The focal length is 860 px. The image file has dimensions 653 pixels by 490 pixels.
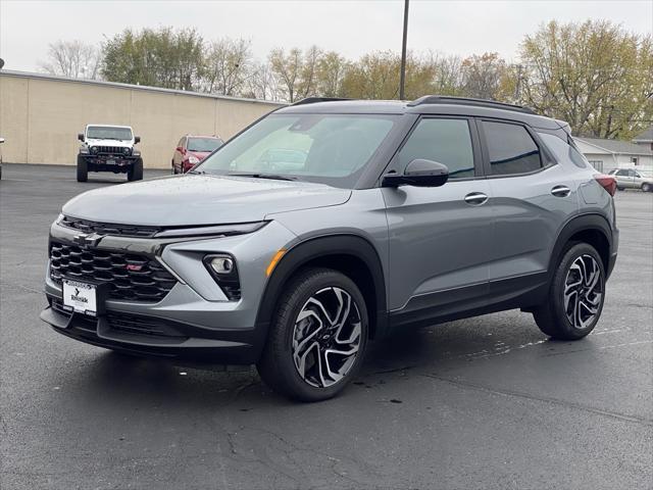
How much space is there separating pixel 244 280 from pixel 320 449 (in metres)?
0.93

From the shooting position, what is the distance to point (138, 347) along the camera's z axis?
4.46 m

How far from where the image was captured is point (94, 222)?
15.1ft

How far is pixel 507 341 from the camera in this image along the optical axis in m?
6.79

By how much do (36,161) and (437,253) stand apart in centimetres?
3939

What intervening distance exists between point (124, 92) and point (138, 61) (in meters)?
27.3

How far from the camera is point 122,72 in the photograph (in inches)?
2756

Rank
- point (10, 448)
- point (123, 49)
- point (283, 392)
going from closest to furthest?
point (10, 448), point (283, 392), point (123, 49)

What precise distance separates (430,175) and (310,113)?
128 centimetres

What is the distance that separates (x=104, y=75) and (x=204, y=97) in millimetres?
27222

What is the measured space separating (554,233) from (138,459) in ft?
12.2

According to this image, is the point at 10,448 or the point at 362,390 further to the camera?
the point at 362,390

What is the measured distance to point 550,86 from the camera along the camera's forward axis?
79375 mm

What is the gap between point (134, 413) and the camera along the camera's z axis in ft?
15.0

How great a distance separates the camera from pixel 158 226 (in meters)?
4.38

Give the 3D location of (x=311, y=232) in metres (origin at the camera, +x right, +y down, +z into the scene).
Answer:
(-0.08, -0.07, 4.67)

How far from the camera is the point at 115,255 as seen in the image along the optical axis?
4469mm

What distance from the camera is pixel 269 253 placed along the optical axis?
175 inches

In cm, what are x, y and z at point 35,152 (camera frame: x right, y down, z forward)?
(-1410, -447, 4156)

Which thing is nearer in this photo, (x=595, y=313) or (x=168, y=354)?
(x=168, y=354)

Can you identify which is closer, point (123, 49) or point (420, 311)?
point (420, 311)

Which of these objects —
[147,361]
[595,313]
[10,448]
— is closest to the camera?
[10,448]

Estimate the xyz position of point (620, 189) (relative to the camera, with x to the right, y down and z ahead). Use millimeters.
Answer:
(20715, -3913, 60438)
